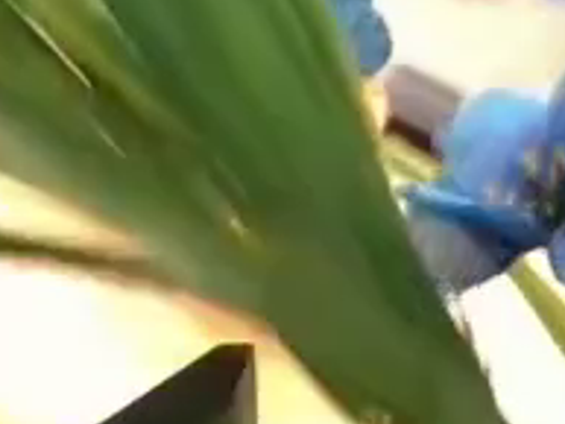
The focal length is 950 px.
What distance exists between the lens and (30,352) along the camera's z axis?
0.379 m

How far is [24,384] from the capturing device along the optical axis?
36.8 centimetres

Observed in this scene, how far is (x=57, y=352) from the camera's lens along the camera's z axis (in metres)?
0.379

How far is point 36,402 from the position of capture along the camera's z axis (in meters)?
0.362

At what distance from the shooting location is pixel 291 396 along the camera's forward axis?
370 millimetres

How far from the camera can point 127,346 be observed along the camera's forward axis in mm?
383

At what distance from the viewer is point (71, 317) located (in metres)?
0.392

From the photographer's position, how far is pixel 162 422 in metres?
0.084

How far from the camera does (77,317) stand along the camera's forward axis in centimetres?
39.2
